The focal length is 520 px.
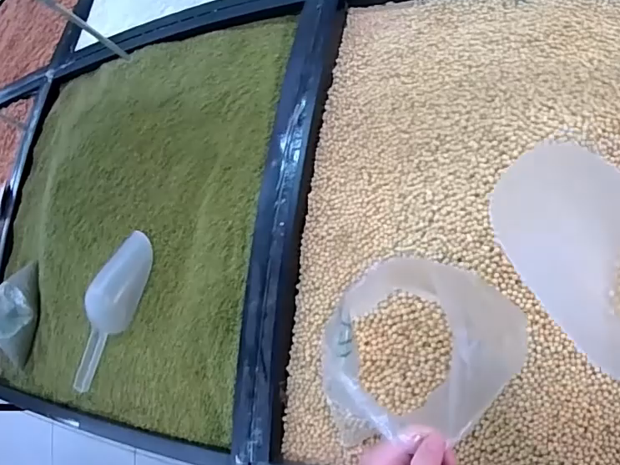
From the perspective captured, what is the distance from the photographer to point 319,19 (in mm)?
809

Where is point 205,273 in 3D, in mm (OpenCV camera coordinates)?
(-161, 58, 774)

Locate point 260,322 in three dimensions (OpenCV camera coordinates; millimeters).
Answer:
(-70, 120, 694)

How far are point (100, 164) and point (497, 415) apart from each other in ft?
2.405

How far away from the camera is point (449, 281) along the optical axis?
491mm

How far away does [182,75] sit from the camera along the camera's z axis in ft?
3.022

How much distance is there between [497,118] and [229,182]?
1.342 ft

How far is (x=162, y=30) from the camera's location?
95.5 cm

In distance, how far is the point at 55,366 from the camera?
893mm

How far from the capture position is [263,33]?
0.889 metres

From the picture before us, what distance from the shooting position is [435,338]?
0.562 metres

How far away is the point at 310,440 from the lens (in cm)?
64.8

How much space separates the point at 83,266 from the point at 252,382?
15.07 inches

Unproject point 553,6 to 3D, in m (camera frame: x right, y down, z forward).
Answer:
(0.334, -0.351, 0.649)

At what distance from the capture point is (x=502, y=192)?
0.376 metres

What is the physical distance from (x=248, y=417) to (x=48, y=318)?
0.493 meters
